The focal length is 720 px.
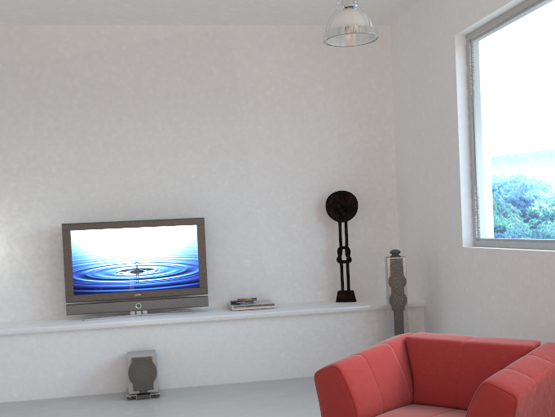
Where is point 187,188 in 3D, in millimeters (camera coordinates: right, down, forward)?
(-904, -196, 7273)

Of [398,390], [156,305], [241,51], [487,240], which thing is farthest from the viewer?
[241,51]

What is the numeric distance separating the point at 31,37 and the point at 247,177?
2.49 metres

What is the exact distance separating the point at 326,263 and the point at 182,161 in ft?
5.96

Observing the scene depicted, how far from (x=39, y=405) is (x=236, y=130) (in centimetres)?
325

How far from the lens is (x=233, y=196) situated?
290 inches

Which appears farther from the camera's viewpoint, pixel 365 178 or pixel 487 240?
pixel 365 178

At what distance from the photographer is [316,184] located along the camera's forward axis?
7540mm

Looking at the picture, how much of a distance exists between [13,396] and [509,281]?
4.33m

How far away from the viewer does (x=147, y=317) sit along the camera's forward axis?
6763 mm

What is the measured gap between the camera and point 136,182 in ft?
23.5

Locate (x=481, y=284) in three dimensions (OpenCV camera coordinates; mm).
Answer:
(1661, 620, 5928)

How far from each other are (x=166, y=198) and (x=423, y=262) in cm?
261

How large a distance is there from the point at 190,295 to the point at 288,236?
117cm

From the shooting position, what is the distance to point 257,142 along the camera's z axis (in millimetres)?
7432

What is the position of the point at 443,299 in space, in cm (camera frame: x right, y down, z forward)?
(152, 84, 664)

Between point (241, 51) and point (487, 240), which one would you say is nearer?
point (487, 240)

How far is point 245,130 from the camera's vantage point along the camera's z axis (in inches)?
292

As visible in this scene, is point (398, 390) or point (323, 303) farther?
point (323, 303)

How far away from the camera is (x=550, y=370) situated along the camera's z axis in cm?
371

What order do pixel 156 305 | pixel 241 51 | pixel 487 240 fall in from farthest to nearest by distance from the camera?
1. pixel 241 51
2. pixel 156 305
3. pixel 487 240

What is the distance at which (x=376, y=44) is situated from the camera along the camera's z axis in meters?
7.72

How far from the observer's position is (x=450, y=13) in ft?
20.8
